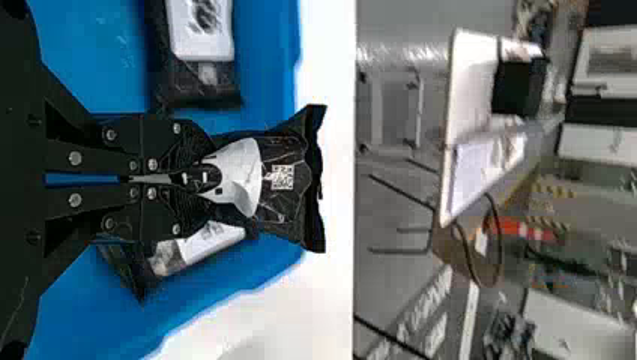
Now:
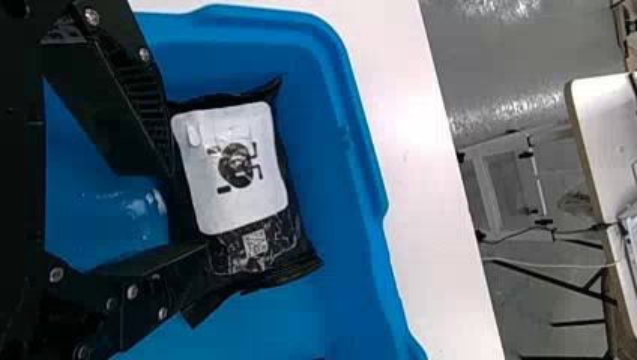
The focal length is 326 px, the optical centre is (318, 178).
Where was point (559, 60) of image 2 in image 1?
[466, 17]
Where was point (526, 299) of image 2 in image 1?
[385, 210]
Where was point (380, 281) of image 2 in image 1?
[288, 105]
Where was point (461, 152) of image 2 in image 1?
[364, 72]
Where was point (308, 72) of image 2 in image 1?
out of view
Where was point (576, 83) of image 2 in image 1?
[461, 33]
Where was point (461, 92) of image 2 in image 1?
[380, 20]
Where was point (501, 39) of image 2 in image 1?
out of view
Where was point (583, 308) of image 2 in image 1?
[422, 222]
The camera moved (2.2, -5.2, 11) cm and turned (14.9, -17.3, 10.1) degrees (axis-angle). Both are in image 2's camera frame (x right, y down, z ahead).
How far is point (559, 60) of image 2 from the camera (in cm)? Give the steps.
Match in image 1: (466, 17)
Lens distortion: small
Corrected for the turn = (466, 17) rotated by (-14.9, 17.3, -10.1) degrees = (553, 60)
Parallax in x = 553 - 559 = -6 px, too small to triangulate
Estimated depth ≈ 241.2 cm
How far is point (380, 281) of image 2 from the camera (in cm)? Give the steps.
Match in image 1: (288, 105)
Lens distortion: small
Corrected for the turn = (288, 105) rotated by (-14.9, 17.3, -10.1) degrees = (382, 188)
Parallax in y = 188 - 281 = -93 px
Pixels from centre = 188 - 178 = 10 px
Depth = (focal length × move down - pixels from centre × move ahead) / parallax = (326 × (-5.2) - 10 × 11) / (-93) = (-1695.2 - 110) / (-93) = -1805.2 / (-93) = 19.4 cm
